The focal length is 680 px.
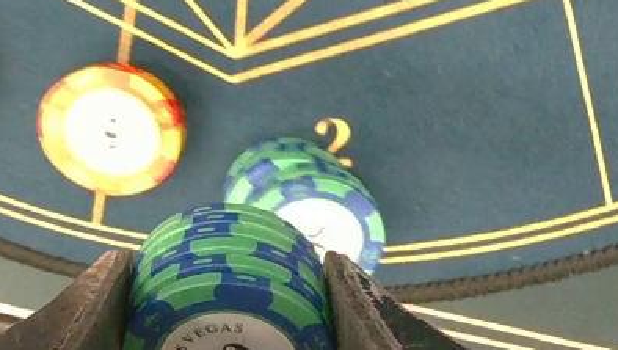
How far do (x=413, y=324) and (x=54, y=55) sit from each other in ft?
0.489

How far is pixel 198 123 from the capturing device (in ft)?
0.700

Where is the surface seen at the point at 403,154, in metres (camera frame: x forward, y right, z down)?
(0.219, 0.029, -0.006)

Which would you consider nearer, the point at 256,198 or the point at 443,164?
the point at 256,198

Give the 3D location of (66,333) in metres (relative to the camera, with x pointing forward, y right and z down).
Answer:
(0.094, -0.035, 0.023)

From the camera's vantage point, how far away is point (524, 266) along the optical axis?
9.38 inches

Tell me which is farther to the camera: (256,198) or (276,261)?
(256,198)

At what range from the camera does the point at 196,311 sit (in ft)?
0.401

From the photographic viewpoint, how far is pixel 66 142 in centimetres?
19.8

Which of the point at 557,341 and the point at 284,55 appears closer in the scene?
the point at 284,55

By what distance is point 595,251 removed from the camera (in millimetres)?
236

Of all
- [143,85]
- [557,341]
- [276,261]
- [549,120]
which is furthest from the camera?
[557,341]

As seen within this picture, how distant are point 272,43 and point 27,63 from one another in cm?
7.6

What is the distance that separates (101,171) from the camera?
202 millimetres

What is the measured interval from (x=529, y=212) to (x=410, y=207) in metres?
0.038

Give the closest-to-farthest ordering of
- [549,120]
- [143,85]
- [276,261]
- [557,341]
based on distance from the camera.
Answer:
[276,261] < [143,85] < [549,120] < [557,341]

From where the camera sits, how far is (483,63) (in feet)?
0.677

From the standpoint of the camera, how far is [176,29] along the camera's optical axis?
20.0 cm

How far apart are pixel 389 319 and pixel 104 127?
122 mm

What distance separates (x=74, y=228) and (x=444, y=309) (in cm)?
13.5

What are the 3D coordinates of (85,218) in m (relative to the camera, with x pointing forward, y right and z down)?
(0.228, -0.077, 0.015)

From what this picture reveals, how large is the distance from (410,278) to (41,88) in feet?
0.454

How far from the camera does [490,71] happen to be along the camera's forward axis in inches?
8.17
